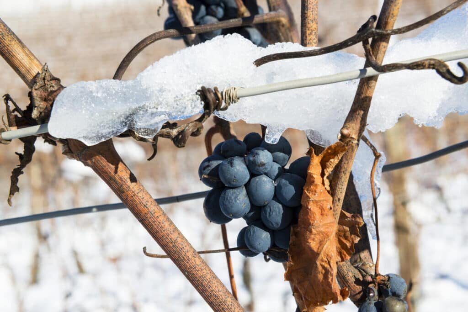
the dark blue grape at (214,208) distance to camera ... 31.8 centimetres
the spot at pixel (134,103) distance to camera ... 29.3 centimetres
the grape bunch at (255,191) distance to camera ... 30.7 centimetres
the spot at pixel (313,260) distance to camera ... 29.4 centimetres
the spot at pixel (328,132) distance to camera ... 31.5 centimetres
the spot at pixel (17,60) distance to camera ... 29.9 centimetres
